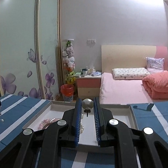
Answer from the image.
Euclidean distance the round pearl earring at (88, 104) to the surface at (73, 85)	7.0 feet
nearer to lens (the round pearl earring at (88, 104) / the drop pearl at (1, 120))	the round pearl earring
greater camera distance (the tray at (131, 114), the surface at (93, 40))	the surface at (93, 40)
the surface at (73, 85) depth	7.3 feet
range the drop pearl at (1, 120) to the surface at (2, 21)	3.4 feet
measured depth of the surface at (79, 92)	7.1 feet
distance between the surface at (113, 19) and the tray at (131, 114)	7.1 feet
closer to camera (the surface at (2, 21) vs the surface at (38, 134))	the surface at (38, 134)
